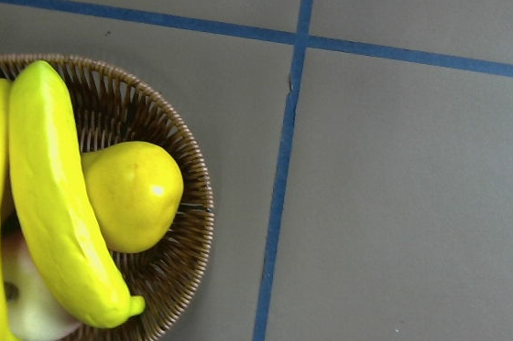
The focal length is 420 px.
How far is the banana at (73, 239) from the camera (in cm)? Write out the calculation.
True size ≈ 15.9 cm
Edge pixels: (15, 80), (105, 327)
Size in pixels = √((105 − 15)² + (327 − 80)²) = 263 px
Distance = focal length × true size ÷ size in pixels = 420 × 15.9 ÷ 263 = 25.4 cm
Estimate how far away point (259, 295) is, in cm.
35.2
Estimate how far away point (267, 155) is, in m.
0.355
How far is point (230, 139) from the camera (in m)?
0.356
